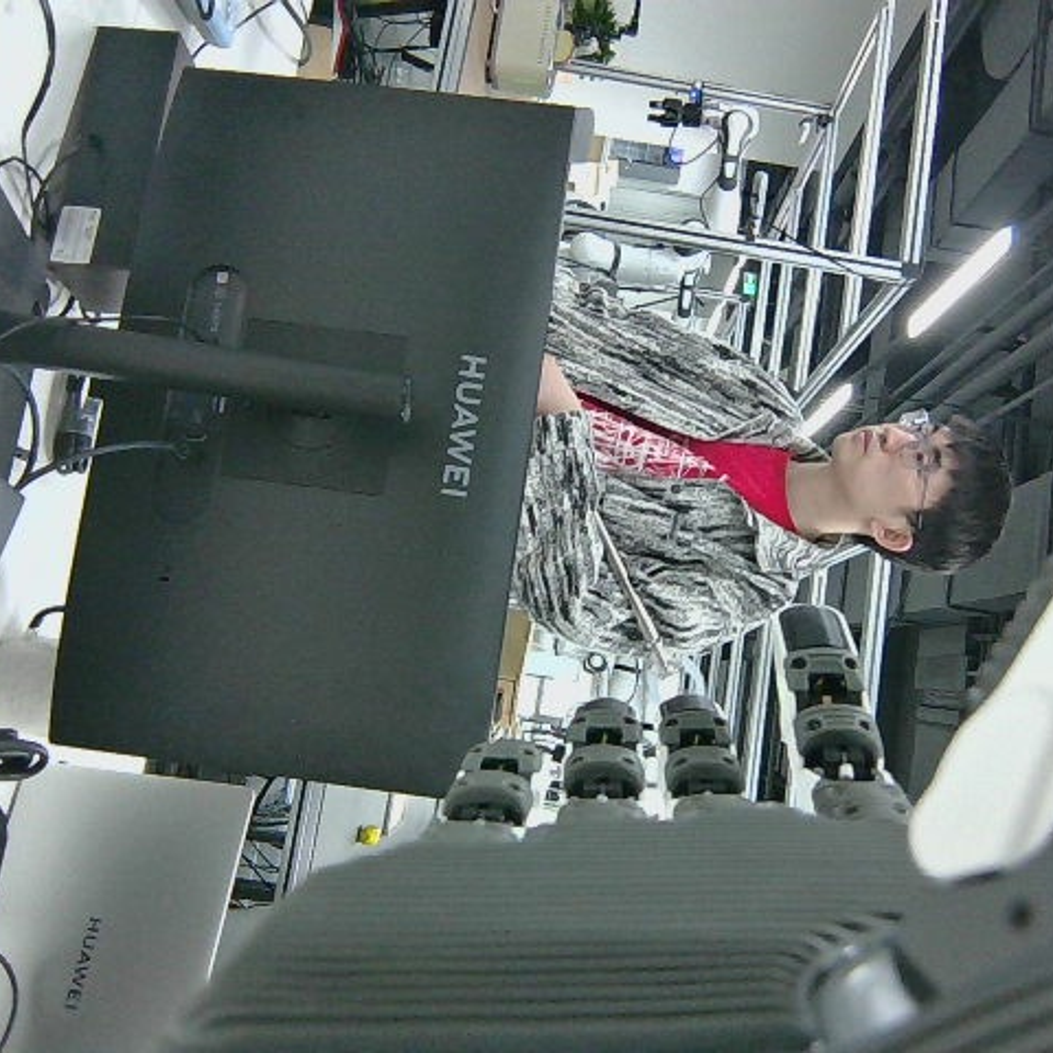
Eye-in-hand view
### Please check if the dark monitor near [288, 593]'s width goes beyond 63 cm.
[a] Yes
[b] No
[b] No

### Next: overall length of the dark monitor near [288, 593].
[a] 33.7 cm
[b] 52.3 cm
[b] 52.3 cm

